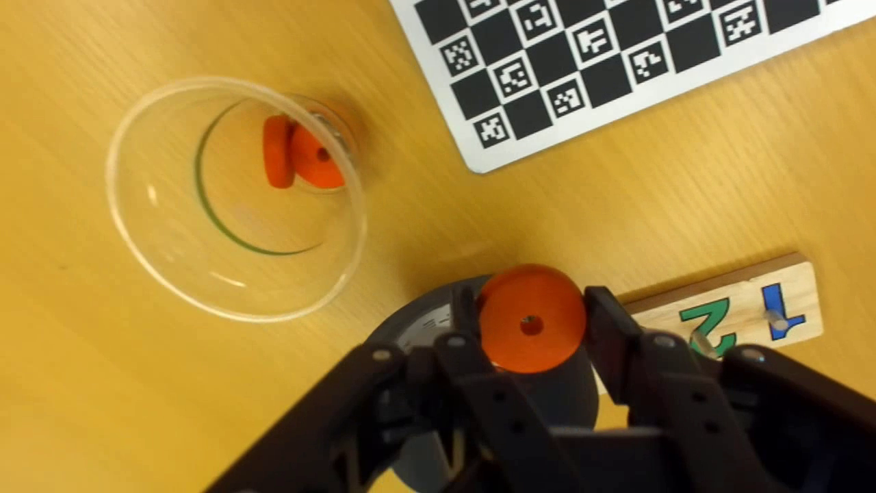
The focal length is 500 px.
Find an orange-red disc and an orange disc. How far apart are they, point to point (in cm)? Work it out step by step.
Orange-red disc: at (315, 165), depth ≈ 25.9 cm
Orange disc: at (530, 303), depth ≈ 16.0 cm
Gap across the image ≈ 11.1 cm
Depth gap = 25.9 - 16.0 = 9.9 cm
Straight-line distance = √(gap across the image² + depth gap²) = √(11.1² + 9.9²) = 14.9 cm
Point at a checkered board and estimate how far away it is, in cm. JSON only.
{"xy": [543, 67], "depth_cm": 24.4}
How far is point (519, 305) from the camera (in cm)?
16.0
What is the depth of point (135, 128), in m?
0.176
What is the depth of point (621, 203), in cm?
28.2
